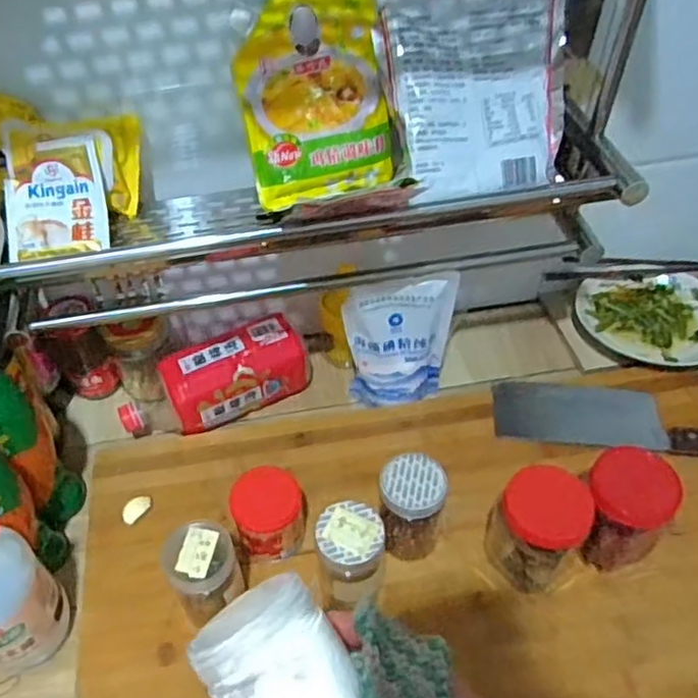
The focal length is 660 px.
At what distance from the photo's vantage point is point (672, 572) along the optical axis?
2.087 feet

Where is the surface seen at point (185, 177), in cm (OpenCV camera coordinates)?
(-16.5, -17.2, 65.6)

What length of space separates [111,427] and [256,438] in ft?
0.602

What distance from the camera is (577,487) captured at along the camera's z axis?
0.572 m

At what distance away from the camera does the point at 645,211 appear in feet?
4.447

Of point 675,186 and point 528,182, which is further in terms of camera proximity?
point 675,186

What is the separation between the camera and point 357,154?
0.632 metres

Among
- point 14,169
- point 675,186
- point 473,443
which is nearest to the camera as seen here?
point 14,169

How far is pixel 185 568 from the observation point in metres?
0.527

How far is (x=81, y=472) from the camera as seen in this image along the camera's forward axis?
732 millimetres

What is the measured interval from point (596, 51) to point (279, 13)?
0.314 meters

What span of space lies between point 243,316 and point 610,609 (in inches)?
19.84

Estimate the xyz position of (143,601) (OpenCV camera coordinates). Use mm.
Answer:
(-200, 245, 626)

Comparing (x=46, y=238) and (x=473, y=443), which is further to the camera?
(x=473, y=443)

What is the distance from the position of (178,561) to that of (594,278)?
2.145 ft

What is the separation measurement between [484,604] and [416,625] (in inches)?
2.54

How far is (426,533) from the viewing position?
2.019ft

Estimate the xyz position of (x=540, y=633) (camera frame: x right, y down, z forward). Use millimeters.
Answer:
(168, 252, 600)

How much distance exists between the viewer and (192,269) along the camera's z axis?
0.762m

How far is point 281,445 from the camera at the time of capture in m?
0.733

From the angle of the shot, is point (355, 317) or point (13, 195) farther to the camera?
point (355, 317)

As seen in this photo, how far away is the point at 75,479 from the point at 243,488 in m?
0.229

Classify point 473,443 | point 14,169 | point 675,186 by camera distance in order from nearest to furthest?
1. point 14,169
2. point 473,443
3. point 675,186
